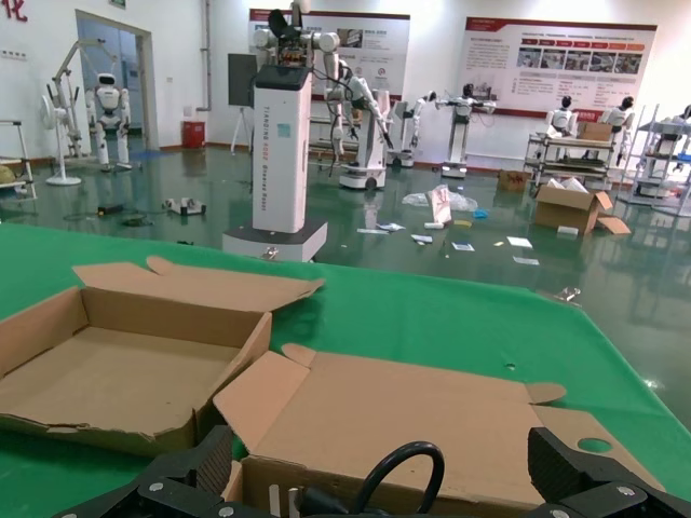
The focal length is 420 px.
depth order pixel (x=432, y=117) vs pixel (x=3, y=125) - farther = pixel (x=432, y=117)
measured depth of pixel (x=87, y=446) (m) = 0.35
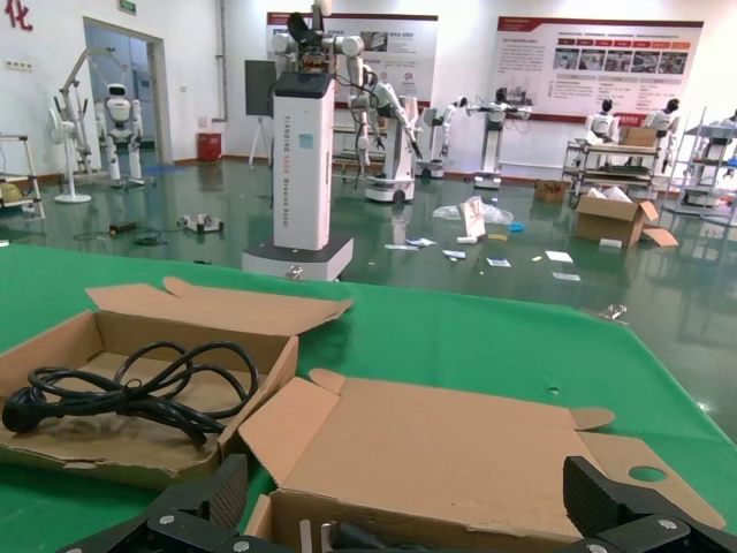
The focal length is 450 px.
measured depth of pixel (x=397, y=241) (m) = 4.07
